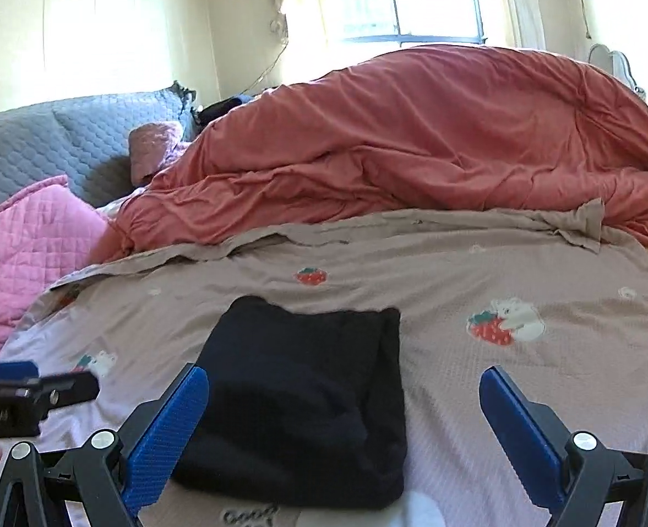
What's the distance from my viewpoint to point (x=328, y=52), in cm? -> around 244.6 cm
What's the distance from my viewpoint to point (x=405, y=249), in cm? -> around 55.5 cm
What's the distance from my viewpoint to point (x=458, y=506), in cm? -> around 17.7 cm
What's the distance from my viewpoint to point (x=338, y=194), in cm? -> around 71.0 cm
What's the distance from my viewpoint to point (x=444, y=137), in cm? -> around 66.2 cm
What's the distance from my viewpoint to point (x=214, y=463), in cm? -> around 21.1 cm
